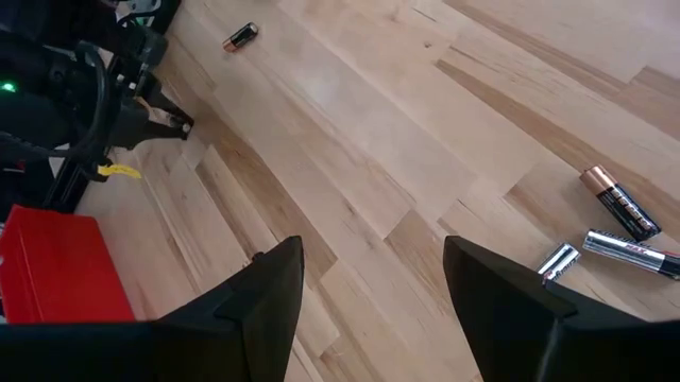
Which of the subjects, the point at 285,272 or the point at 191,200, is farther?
the point at 191,200

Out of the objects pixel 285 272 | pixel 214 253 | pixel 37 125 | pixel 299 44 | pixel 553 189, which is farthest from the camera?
pixel 214 253

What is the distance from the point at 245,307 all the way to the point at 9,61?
14.76 inches

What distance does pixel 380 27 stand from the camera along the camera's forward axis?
12.32 inches

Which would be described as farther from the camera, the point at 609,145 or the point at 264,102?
the point at 264,102

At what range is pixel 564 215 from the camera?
22.3 cm

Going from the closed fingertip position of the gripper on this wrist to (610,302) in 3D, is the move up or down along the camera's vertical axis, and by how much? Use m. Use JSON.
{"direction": "down", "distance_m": 0.048}

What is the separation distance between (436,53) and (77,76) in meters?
0.34

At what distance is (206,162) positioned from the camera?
43.2cm

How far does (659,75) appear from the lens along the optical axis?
8.03 inches

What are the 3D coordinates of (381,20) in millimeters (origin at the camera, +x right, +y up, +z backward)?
(32, 156, -313)

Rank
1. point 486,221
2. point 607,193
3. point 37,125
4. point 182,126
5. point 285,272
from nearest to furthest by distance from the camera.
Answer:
1. point 285,272
2. point 607,193
3. point 486,221
4. point 37,125
5. point 182,126

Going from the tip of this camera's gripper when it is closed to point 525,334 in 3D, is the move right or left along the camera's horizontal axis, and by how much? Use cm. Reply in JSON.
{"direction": "right", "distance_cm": 2.4}

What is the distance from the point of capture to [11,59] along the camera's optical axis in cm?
29.2

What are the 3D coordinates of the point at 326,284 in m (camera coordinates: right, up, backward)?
(-0.019, -0.085, -0.317)

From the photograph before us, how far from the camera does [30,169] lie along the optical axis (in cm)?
70.3

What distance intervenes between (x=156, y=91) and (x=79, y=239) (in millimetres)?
306

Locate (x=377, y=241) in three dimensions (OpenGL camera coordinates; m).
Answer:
(0.026, -0.042, -0.294)

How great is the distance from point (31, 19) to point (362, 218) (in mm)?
456

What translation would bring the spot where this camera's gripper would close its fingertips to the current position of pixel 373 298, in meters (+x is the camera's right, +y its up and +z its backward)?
(0.012, -0.071, -0.182)

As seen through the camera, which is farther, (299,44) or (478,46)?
(299,44)

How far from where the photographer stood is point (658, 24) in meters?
0.21

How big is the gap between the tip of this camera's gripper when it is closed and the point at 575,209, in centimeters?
17.6

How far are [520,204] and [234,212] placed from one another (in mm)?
294

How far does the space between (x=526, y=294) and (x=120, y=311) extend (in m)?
0.56

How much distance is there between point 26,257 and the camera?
1.499 ft

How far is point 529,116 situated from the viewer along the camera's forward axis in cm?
24.0
